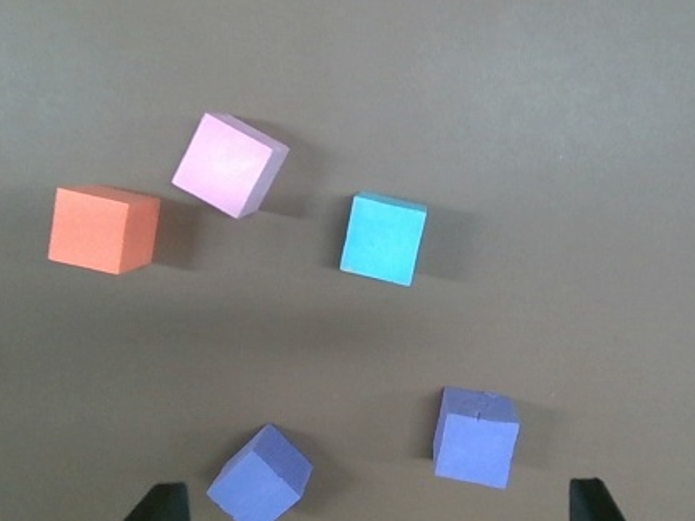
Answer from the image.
For someone facing the camera, would it be right to tell them the orange block at (x=104, y=230) is on their right compared to the light pink foam cube at (x=232, y=160)?
A) no
B) yes
B)
Trimming a strip off just one side edge, which side, left or right, would you crop to cut out the light pink foam cube at (x=232, y=160) but keep the orange block at (x=104, y=230)?
A) left
B) right
B)
